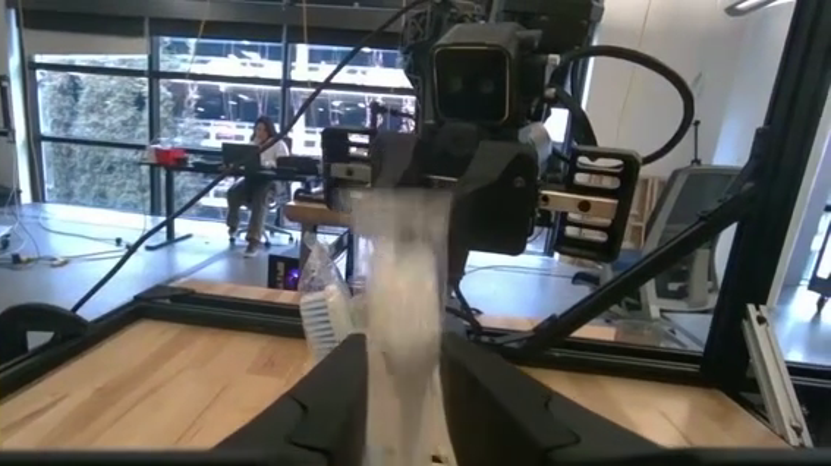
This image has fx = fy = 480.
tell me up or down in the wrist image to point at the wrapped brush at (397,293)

up

